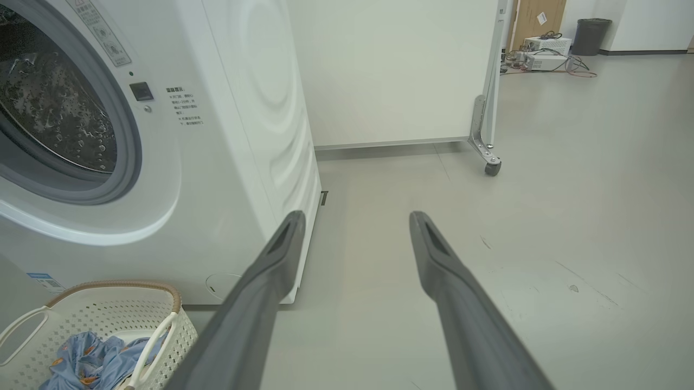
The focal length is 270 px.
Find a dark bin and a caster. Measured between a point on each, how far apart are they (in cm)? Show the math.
Dark bin: at (591, 30), depth ≈ 206.5 cm
Caster: at (492, 168), depth ≈ 90.2 cm
Gap in the image plane ≈ 207.3 cm
Depth gap = 206.5 - 90.2 = 116.3 cm
Straight-line distance = √(gap in the image plane² + depth gap²) = √(207.3² + 116.3²) = 237.7 cm
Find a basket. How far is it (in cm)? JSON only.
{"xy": [128, 309], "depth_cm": 54.0}
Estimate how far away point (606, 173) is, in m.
0.85
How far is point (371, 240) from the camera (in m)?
0.73
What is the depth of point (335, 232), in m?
0.78
